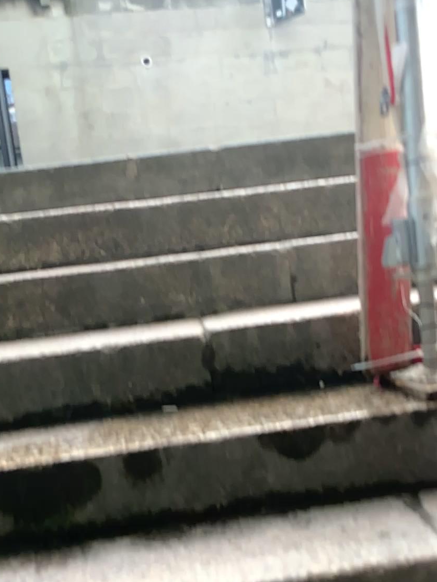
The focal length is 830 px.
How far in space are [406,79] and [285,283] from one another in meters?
0.65

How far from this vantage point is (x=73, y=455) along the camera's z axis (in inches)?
64.4

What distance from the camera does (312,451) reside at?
1644mm

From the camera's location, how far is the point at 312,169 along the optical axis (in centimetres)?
266

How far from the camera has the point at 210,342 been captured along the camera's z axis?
1934 millimetres

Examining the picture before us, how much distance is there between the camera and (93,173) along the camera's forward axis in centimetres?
269

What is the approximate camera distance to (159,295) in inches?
84.9

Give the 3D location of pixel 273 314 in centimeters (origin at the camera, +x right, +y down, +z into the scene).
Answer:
(13, 6, 202)

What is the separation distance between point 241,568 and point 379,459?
451 millimetres

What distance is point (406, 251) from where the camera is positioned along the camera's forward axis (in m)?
1.83

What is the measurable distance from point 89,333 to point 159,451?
0.44 meters

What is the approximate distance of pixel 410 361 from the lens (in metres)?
1.84

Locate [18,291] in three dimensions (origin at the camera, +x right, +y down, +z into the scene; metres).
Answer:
(-0.52, 0.00, 2.18)

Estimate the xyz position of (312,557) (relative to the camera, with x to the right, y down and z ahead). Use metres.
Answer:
(0.15, 0.43, 1.32)

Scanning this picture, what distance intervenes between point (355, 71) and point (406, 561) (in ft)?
3.49

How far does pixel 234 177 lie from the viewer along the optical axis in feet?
8.61
